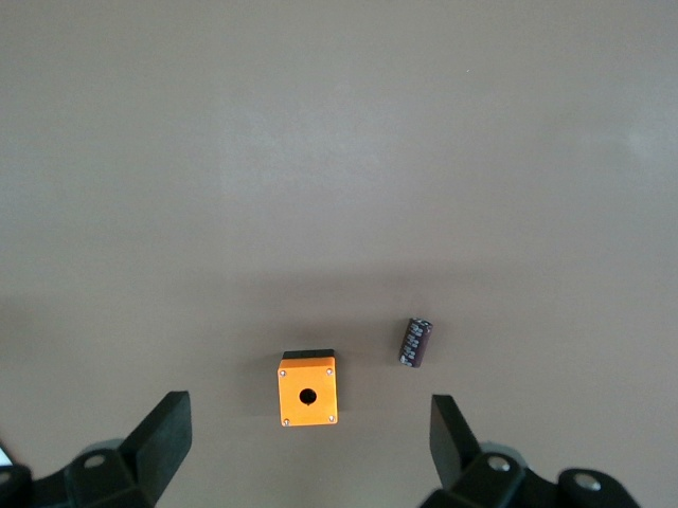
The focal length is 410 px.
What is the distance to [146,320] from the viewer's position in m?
0.56

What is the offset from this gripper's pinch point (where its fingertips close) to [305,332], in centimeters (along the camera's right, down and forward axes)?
(-3.9, 4.7, 40.2)

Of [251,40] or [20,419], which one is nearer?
[251,40]

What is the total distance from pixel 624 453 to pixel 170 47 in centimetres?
85.1

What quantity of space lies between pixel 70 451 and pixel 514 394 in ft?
2.10

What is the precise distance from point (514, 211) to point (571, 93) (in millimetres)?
170

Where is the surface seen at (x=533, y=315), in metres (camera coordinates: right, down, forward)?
(0.269, 0.085, 0.572)

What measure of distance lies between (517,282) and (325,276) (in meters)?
0.27

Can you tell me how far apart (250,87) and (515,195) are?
1.236 ft

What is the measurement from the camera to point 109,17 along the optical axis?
508 millimetres

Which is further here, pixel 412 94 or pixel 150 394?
pixel 150 394

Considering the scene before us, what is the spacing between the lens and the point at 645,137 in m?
0.55

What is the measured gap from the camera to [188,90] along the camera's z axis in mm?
522

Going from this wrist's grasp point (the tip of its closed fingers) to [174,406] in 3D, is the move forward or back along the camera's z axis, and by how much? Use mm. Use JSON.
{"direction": "back", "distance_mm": 28}

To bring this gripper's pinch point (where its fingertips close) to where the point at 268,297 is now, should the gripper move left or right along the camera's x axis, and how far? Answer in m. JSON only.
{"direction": "left", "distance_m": 0.089}

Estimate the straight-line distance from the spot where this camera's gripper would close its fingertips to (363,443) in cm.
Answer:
47.7

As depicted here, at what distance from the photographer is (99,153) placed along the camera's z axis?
52.8 centimetres

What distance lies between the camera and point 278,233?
0.55 m

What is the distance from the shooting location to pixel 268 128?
0.53m

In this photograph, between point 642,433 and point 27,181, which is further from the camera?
point 642,433

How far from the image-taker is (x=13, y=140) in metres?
0.52

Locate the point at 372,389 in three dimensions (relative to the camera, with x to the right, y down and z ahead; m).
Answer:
(0.043, 0.190, 0.579)

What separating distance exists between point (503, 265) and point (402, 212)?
15.9cm

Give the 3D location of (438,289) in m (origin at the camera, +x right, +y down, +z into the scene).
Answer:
(0.132, 0.047, 0.564)

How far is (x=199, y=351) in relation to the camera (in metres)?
0.56
